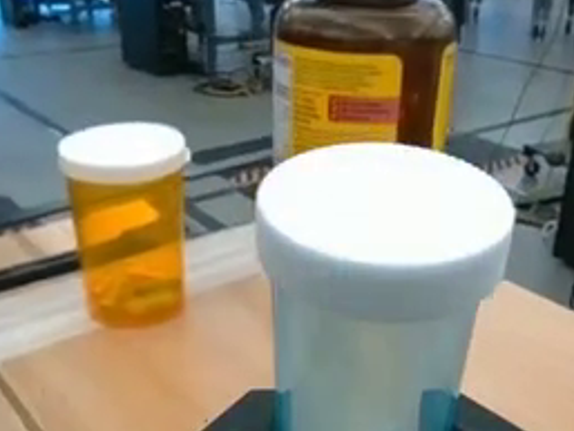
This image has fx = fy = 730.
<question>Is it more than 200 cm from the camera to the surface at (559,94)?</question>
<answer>yes</answer>
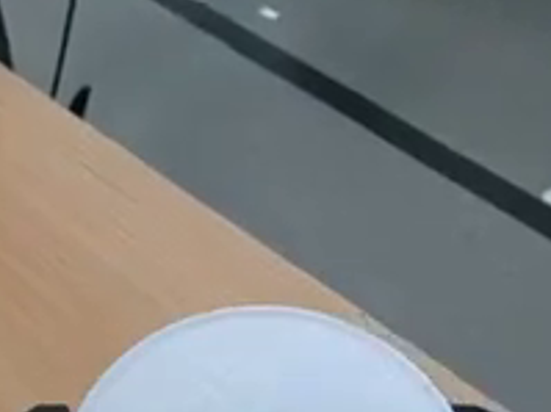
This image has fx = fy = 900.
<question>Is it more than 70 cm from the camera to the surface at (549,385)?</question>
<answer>yes</answer>
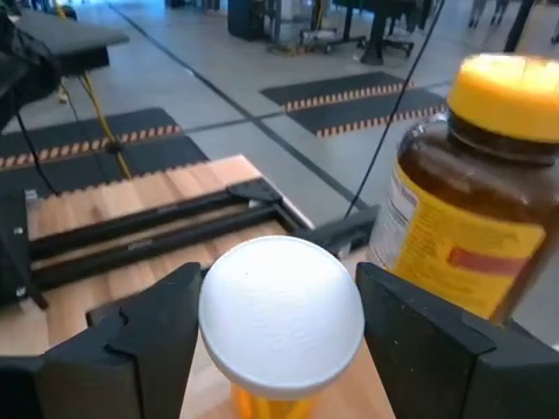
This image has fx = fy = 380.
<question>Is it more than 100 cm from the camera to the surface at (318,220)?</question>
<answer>yes</answer>
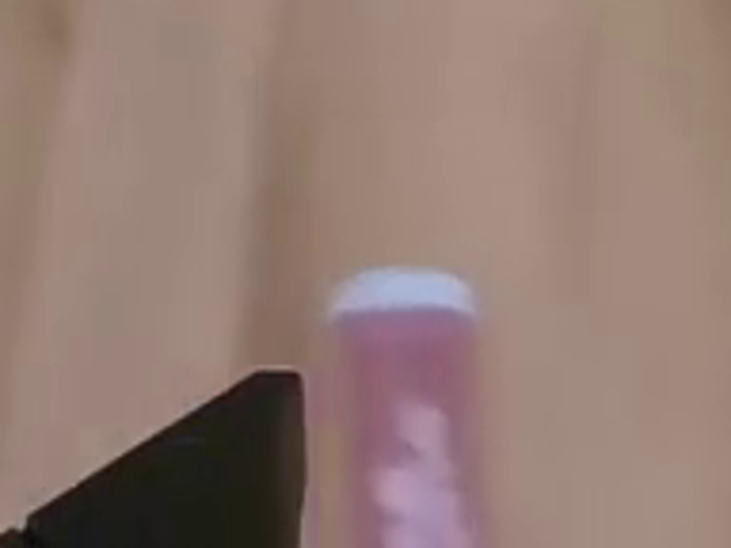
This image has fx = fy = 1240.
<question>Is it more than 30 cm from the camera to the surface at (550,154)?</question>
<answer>no</answer>
